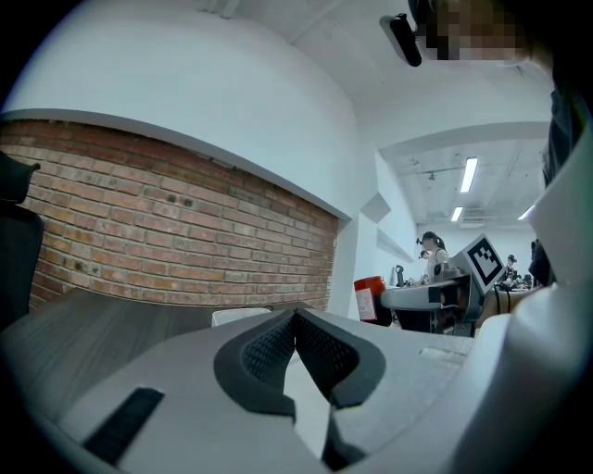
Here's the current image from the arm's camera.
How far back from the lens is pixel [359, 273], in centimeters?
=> approx. 106 cm
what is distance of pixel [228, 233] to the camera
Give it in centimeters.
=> approx. 63 cm
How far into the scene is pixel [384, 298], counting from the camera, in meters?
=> approx. 0.16 m
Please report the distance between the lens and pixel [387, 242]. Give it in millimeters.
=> approx. 2017 mm
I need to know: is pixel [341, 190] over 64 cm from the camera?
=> yep
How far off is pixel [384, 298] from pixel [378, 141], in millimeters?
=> approx. 1590 mm
